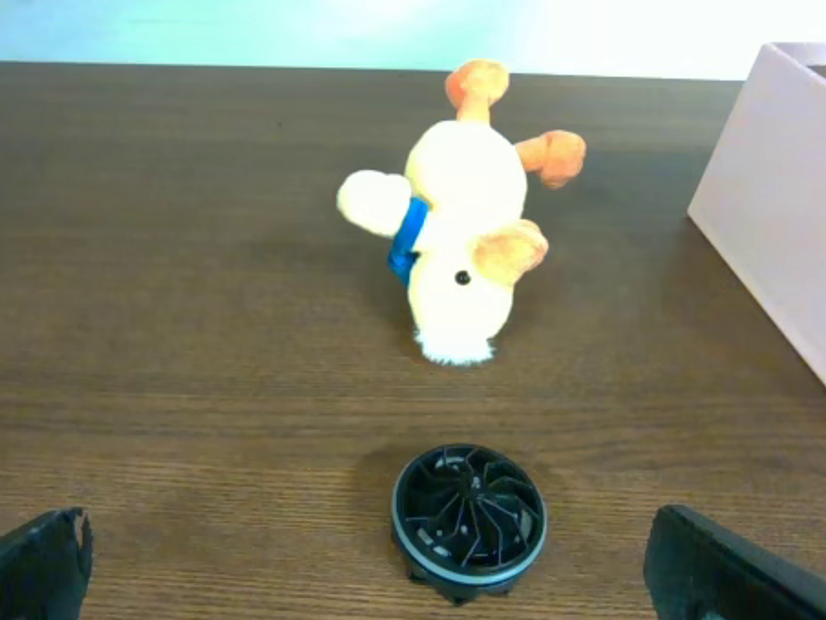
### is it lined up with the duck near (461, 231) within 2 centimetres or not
No.

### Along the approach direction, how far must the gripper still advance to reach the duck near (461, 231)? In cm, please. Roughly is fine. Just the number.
19

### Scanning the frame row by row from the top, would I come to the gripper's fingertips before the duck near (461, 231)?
No.

